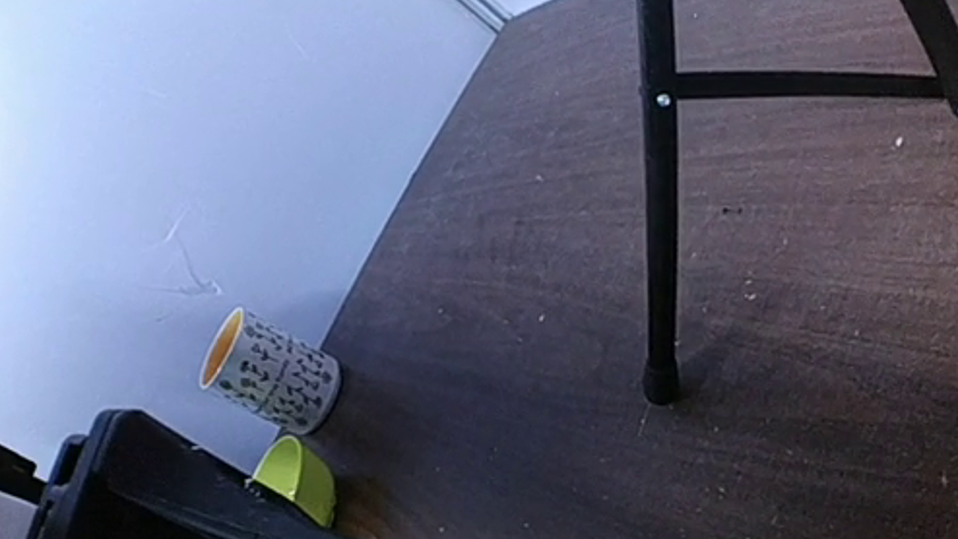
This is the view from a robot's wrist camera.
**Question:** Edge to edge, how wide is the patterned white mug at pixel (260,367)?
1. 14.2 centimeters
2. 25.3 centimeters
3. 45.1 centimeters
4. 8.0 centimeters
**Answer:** 4

